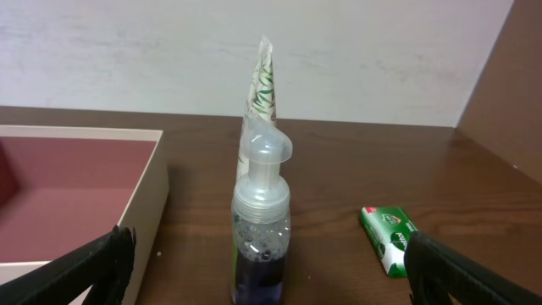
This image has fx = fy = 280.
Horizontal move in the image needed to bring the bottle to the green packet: right.
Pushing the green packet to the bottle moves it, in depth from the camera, closer
